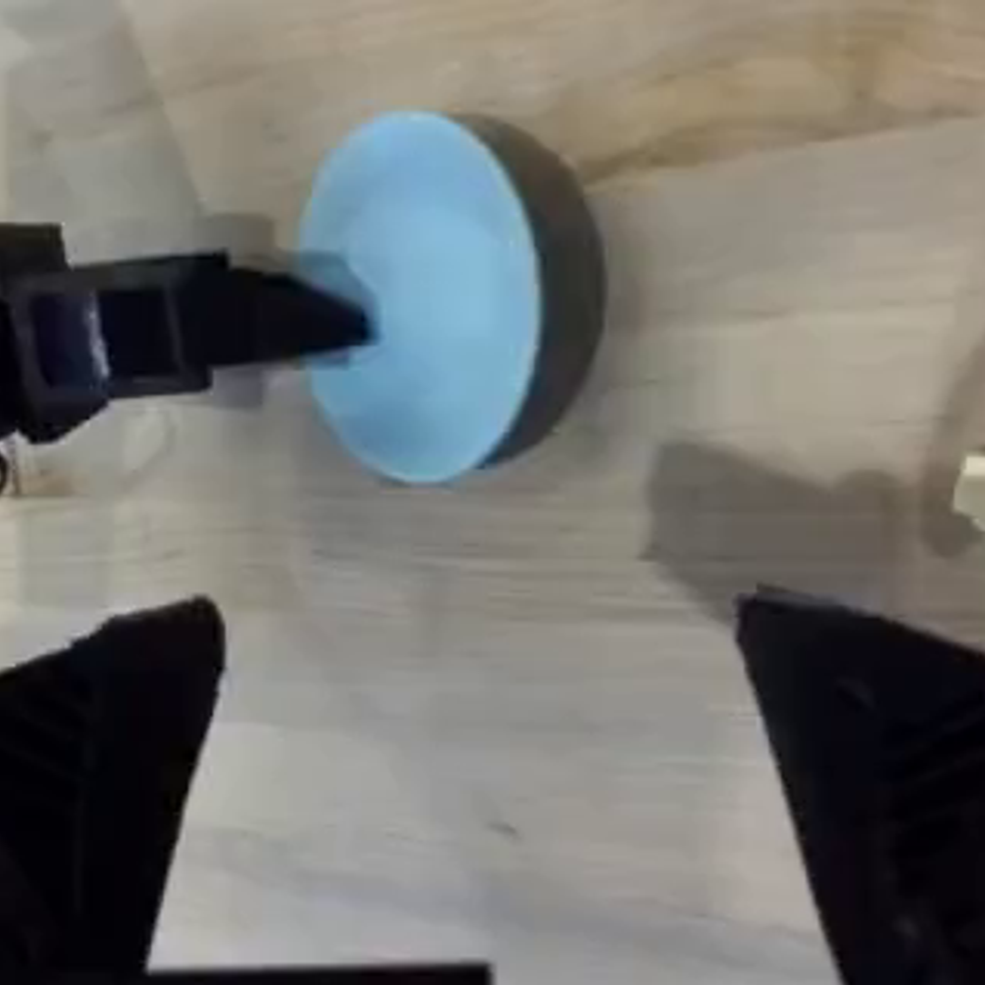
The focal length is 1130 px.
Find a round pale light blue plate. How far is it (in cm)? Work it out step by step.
Pixel: (415, 220)
Endpoints: (421, 115), (421, 483)
Apparent size = 483 - 115 = 368 px
True size ≈ 11.3 cm
Depth = focal length × true size / apparent size = 1130 × 11.3 / 368 = 34.7 cm
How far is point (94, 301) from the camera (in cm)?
32.2
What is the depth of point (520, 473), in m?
0.367
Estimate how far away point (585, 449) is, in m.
0.354
